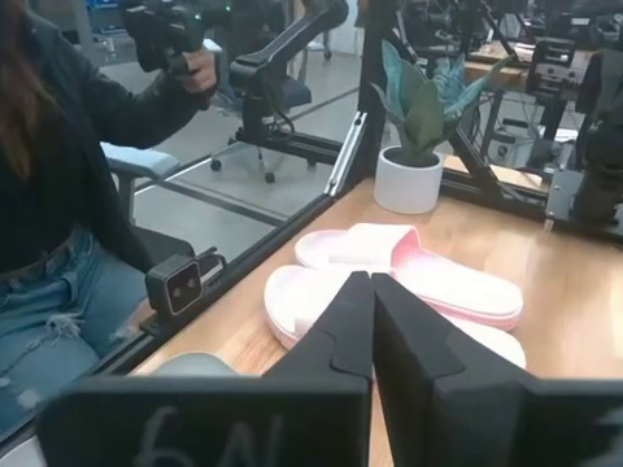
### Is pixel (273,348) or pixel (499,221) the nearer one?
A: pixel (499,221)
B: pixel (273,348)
B

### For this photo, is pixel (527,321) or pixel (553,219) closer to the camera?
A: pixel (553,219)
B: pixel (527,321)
B

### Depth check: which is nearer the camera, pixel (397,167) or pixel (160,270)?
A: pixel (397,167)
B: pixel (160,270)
B

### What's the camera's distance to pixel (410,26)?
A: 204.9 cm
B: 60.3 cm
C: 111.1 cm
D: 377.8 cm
B

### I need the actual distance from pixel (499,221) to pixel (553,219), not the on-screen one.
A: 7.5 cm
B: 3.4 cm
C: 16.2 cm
A

